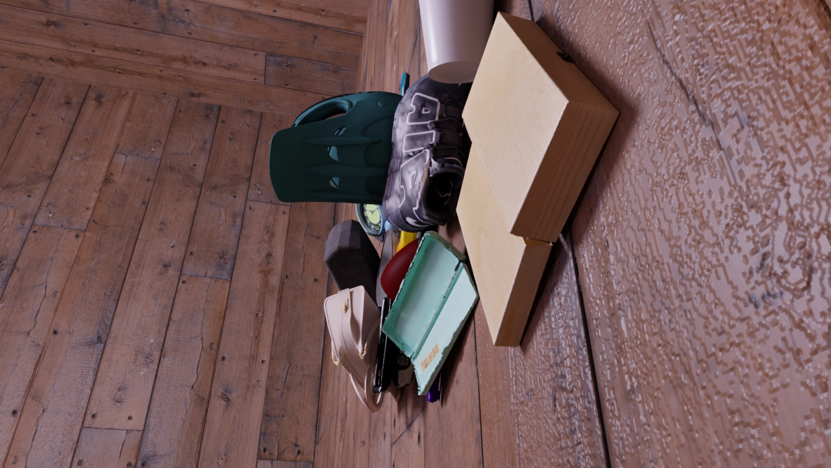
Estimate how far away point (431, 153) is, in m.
0.781
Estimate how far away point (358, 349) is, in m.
1.000
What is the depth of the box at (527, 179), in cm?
59.9
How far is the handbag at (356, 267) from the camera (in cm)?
127.9
